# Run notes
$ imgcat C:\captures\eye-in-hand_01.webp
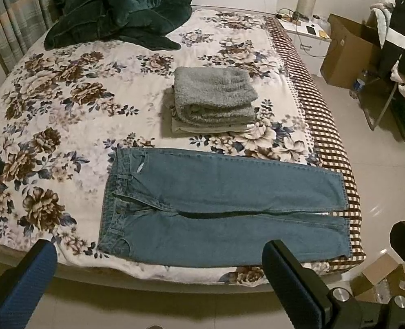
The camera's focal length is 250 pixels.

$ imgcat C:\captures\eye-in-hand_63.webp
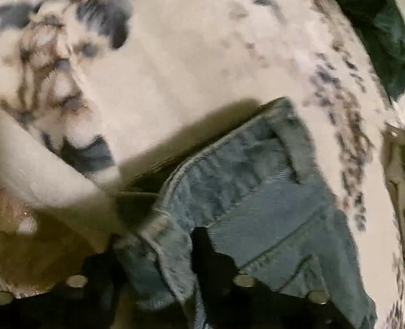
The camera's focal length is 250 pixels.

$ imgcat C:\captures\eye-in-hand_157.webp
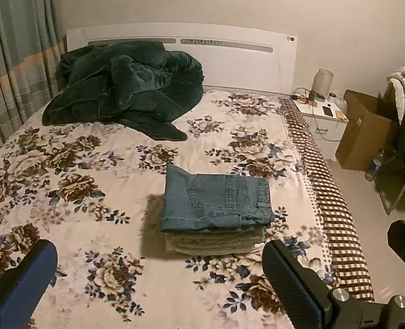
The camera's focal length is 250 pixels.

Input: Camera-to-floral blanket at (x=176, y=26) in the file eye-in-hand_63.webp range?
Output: roughly 158mm
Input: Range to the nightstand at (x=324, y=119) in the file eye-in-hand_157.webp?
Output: roughly 1576mm
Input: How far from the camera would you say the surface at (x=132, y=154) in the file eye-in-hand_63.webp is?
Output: roughly 124mm
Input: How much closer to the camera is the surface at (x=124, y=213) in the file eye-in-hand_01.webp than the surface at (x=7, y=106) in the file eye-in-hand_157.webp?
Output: 444mm
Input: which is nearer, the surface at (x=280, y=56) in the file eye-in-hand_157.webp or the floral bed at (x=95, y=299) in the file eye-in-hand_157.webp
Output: the floral bed at (x=95, y=299) in the file eye-in-hand_157.webp
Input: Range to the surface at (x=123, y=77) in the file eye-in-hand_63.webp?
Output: roughly 130mm
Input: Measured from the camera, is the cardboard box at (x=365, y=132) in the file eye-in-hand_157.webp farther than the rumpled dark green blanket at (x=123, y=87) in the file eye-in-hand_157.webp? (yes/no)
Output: yes
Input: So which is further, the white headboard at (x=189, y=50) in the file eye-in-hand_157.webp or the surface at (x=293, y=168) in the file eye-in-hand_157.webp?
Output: the white headboard at (x=189, y=50) in the file eye-in-hand_157.webp
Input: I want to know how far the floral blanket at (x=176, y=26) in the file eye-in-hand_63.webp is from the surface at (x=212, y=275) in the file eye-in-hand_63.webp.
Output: roughly 158mm
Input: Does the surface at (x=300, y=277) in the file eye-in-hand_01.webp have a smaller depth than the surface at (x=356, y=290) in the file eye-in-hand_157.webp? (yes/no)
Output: yes
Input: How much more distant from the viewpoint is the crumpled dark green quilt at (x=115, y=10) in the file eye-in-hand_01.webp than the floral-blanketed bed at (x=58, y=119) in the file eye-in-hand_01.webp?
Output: roughly 243mm
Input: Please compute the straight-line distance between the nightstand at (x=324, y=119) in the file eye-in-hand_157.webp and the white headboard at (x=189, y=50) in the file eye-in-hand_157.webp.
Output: roughly 1041mm
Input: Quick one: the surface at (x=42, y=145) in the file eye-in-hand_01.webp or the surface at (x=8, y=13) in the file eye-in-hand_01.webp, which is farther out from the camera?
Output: the surface at (x=8, y=13) in the file eye-in-hand_01.webp
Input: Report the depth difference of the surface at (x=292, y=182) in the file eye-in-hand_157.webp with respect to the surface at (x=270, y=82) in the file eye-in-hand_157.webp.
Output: roughly -729mm
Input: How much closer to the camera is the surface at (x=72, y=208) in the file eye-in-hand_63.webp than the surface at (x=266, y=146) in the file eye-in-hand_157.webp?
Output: 1067mm
